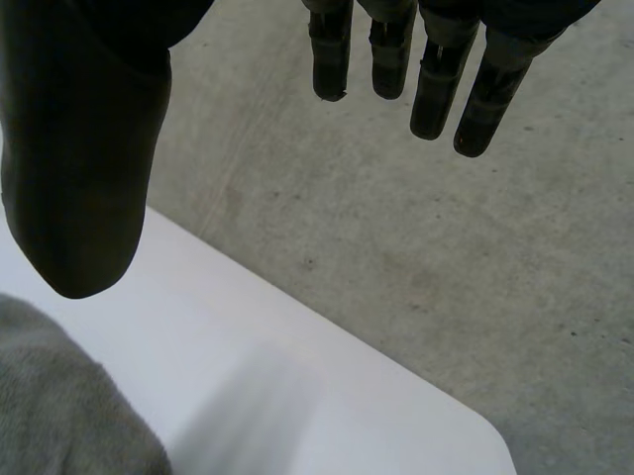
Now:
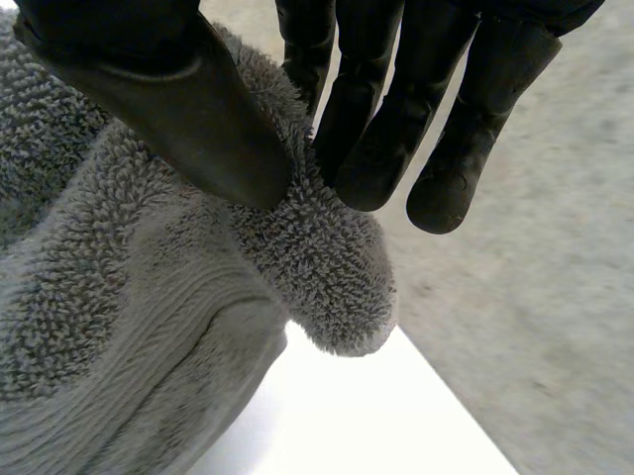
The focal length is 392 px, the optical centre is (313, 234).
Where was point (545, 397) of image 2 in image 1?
[422, 314]
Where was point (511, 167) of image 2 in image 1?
[343, 143]
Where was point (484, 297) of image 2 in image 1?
[356, 253]
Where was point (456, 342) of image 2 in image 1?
[347, 297]
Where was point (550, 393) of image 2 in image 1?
[424, 310]
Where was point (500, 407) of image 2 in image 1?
[394, 334]
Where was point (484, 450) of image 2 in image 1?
[392, 372]
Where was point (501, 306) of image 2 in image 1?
[370, 256]
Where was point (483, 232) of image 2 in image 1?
[338, 201]
